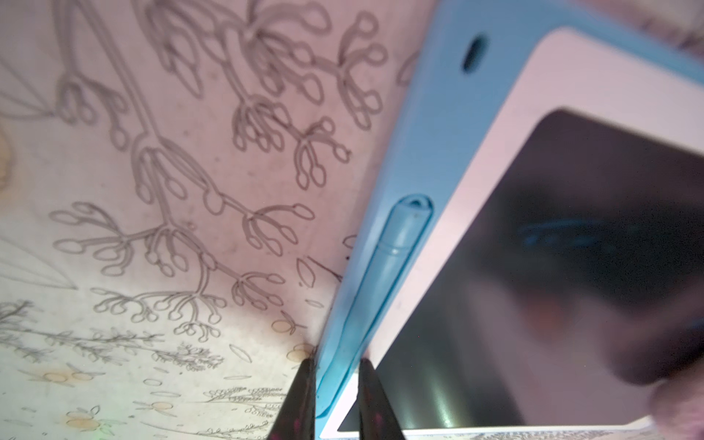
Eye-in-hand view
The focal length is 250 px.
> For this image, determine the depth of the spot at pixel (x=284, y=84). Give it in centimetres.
4 cm
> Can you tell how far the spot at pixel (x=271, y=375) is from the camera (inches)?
4 in
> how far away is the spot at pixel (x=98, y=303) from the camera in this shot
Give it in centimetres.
7 cm
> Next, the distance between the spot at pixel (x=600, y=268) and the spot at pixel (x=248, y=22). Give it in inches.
4 in
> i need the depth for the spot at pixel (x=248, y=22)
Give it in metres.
0.04 m
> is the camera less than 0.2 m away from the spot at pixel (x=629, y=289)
Yes
